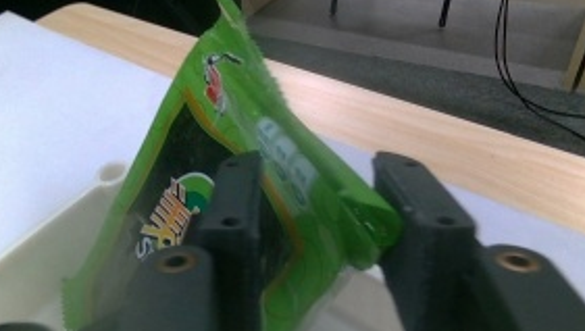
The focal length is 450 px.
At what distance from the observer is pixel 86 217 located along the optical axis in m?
0.202

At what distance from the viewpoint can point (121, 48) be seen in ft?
1.349

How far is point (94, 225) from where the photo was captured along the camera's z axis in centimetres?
20.6

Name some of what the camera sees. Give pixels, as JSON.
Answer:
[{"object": "packet", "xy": [202, 205]}]

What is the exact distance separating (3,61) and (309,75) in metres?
0.267

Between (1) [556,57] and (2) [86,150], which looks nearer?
(2) [86,150]

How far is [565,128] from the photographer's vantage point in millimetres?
1227

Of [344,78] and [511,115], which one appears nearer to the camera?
[511,115]

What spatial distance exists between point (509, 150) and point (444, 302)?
217mm

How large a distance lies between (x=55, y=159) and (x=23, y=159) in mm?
23

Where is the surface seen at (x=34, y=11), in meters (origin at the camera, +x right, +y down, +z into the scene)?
(-0.699, -0.417, 1.192)

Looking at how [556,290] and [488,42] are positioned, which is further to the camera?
[488,42]

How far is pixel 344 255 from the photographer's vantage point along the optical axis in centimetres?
8.9

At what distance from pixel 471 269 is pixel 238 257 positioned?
38mm

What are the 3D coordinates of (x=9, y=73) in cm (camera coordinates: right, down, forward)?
(-23.4, -7.6, 36.3)

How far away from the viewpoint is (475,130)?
283 mm

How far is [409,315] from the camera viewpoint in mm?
81

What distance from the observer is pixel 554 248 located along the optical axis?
19.7cm
